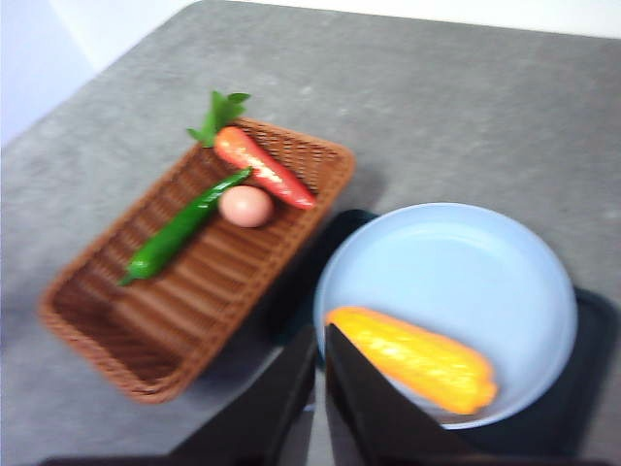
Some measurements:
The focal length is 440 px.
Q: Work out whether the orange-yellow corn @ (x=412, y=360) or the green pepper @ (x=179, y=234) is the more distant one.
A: The green pepper.
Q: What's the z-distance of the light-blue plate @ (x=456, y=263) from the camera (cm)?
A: Roughly 40.3 centimeters.
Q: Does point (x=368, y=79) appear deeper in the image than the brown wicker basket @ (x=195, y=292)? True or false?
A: True.
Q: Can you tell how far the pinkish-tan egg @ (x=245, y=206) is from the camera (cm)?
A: Roughly 45.7 centimeters.
